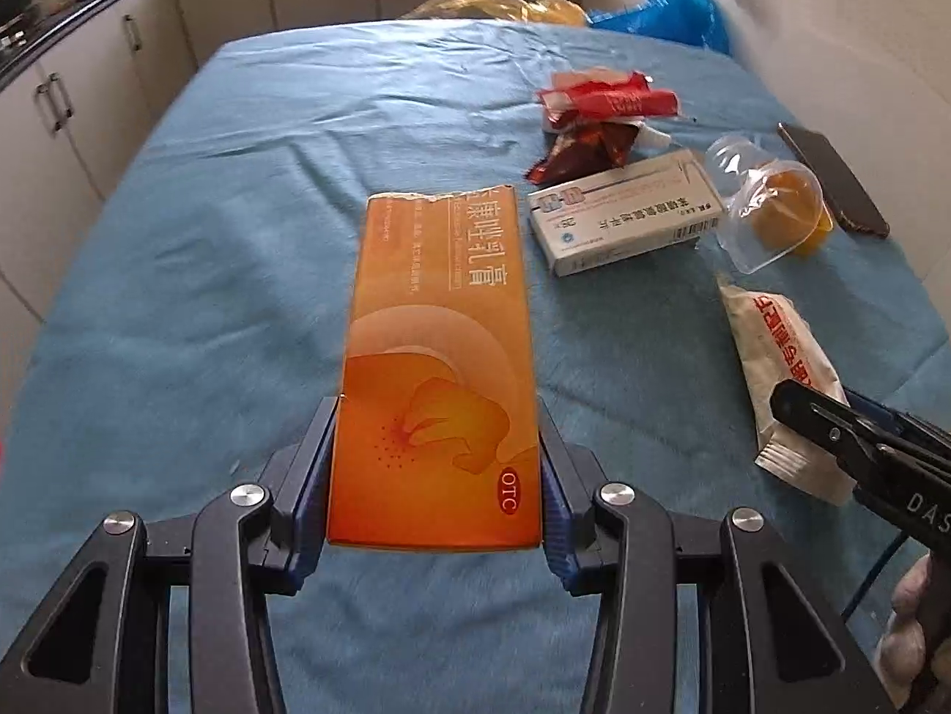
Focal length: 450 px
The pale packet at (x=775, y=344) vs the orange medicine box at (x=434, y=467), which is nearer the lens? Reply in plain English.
Of the pale packet at (x=775, y=344) and the orange medicine box at (x=434, y=467), the lower depth value goes to the orange medicine box.
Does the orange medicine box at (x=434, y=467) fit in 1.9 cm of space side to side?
No.
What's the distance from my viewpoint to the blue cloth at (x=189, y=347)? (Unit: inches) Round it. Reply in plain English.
The blue cloth at (x=189, y=347) lies at roughly 8 in from the camera.
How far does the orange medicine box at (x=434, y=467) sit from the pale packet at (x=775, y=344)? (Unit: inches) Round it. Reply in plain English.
The segment joining the pale packet at (x=775, y=344) and the orange medicine box at (x=434, y=467) has a length of 7 in.
